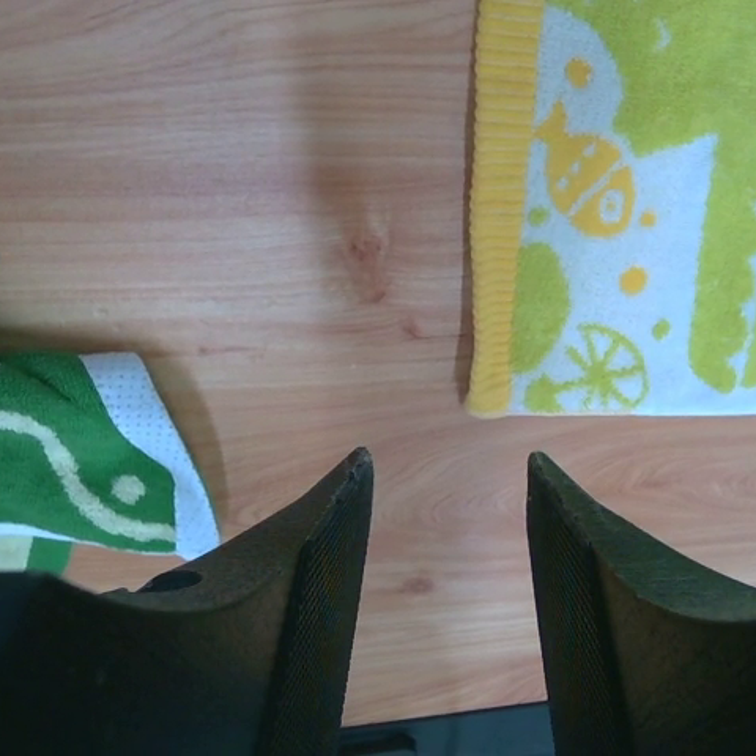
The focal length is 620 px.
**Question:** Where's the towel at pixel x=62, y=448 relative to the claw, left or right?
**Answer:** Left.

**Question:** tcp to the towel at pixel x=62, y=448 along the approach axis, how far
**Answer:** 4.1 cm.

